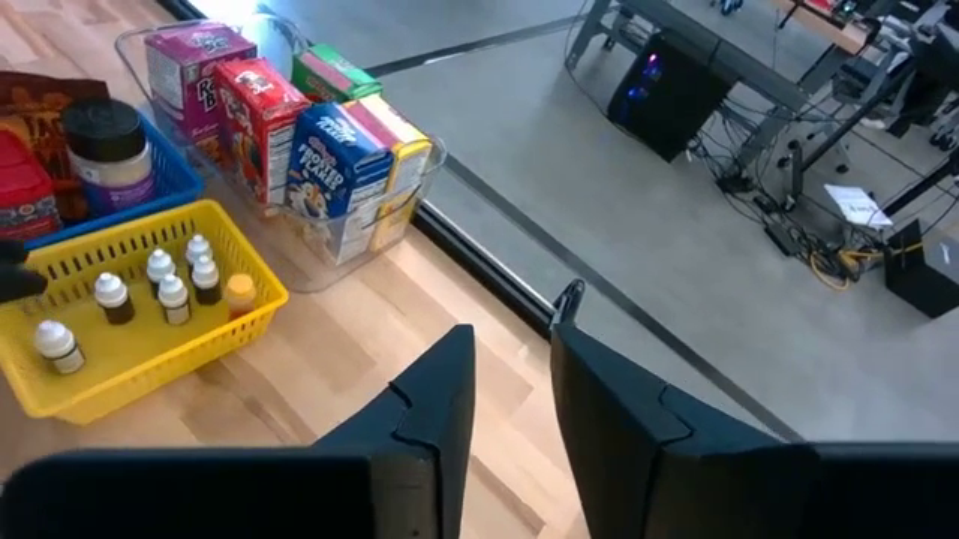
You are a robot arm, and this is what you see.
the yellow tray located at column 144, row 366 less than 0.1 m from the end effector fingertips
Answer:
no
